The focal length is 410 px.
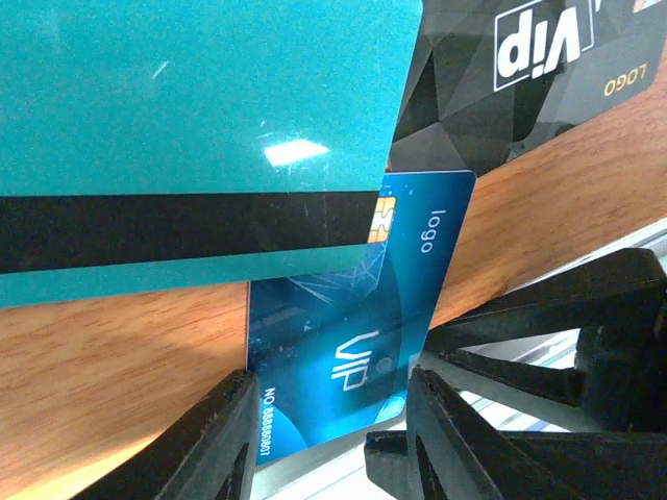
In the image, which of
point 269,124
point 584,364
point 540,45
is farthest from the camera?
point 584,364

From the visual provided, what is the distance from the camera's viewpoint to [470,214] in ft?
0.34

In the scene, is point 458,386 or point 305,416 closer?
point 305,416

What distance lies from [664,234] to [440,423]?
15.7cm

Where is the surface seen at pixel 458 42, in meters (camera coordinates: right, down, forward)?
(0.024, -0.039, 0.077)

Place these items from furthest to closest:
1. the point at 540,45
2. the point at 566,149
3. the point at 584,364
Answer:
the point at 584,364 → the point at 566,149 → the point at 540,45

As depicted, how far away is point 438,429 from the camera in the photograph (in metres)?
0.07

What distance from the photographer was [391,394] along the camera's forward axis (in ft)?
0.42

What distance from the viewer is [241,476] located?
86 mm

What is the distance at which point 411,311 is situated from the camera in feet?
0.36

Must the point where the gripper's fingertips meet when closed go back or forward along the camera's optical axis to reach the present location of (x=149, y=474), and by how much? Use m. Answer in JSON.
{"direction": "back", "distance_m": 0.042}

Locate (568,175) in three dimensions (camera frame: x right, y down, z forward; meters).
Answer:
(0.068, -0.020, 0.115)

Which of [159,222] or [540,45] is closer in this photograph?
[159,222]

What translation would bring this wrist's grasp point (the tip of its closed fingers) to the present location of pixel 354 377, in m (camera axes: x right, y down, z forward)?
(0.006, 0.003, 0.018)

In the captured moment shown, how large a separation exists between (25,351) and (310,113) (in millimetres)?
62

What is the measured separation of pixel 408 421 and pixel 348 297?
0.03 meters

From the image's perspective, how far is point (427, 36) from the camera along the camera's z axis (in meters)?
0.07

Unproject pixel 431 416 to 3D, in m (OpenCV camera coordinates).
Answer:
(0.019, 0.032, 0.077)

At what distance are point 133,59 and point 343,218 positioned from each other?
0.150ft

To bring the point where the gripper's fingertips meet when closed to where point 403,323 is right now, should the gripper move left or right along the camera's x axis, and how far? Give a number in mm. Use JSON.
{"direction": "right", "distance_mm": 20}

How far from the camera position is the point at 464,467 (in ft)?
0.20

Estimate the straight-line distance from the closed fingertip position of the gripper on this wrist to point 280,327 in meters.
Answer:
0.02

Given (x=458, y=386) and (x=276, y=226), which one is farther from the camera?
(x=458, y=386)

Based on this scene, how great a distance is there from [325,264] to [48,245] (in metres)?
0.05

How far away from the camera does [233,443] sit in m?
0.08

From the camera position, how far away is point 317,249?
84 millimetres

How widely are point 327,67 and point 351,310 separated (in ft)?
0.19
